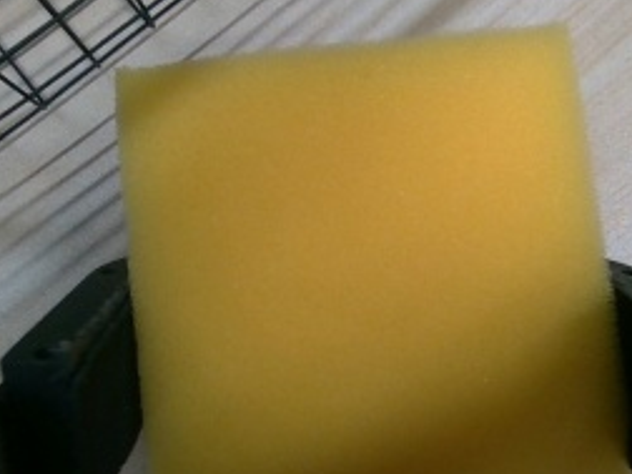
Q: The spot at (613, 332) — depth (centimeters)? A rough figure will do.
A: Around 8 cm
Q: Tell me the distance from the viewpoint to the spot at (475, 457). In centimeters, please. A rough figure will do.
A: Around 7 cm
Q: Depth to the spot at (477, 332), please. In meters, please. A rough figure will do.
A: Around 0.07 m
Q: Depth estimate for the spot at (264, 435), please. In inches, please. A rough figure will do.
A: Around 3 in
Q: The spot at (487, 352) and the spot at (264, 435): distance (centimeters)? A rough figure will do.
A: Around 3 cm
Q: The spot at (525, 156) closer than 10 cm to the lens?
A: Yes
